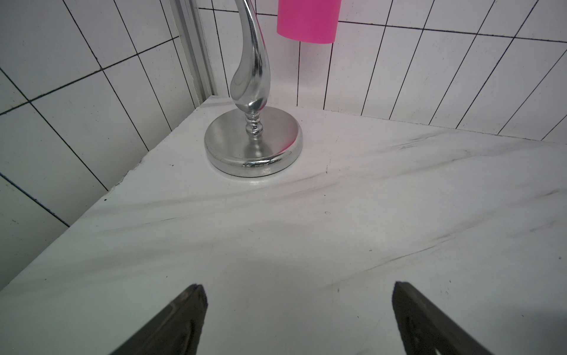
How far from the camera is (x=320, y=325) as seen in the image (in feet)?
0.52

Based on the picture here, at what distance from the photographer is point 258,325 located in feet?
0.51

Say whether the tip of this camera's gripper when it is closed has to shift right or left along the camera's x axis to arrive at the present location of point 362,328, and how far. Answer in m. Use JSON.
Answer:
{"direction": "right", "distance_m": 0.056}

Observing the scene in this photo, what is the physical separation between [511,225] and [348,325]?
0.23m

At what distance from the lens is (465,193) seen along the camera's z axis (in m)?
0.26

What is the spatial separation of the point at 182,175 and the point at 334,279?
0.22 meters

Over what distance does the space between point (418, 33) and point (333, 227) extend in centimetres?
31.5

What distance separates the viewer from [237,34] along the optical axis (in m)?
0.36

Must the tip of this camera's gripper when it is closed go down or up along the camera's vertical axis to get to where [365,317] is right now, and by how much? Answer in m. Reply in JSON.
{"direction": "down", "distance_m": 0.056}

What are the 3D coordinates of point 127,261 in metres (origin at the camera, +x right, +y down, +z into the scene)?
(-0.153, 0.073, 0.184)

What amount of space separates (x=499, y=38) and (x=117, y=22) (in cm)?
53.8

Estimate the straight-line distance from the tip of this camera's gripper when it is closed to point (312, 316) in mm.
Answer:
87

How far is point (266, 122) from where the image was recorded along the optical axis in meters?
0.32

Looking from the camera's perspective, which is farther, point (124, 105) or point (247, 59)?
point (124, 105)

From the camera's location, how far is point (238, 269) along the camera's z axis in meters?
0.18

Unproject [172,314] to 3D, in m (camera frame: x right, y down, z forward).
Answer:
(-0.044, 0.047, 0.073)

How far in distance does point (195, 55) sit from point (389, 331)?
0.48 m

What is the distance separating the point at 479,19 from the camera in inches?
11.24

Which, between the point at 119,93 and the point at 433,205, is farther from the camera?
the point at 119,93

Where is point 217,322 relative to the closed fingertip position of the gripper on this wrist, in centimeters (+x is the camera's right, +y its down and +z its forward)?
(-5.8, 5.6, 6.1)

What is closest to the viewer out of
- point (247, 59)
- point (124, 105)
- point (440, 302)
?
point (440, 302)

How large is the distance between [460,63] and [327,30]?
0.24 meters

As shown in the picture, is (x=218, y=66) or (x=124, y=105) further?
(x=218, y=66)

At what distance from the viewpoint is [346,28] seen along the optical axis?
0.32 meters

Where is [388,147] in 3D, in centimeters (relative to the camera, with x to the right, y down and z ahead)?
(15.3, -4.5, 31.5)

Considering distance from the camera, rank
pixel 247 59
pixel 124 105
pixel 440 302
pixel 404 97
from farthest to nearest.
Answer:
pixel 404 97 > pixel 124 105 > pixel 247 59 > pixel 440 302

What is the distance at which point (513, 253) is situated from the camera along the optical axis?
20.5 centimetres
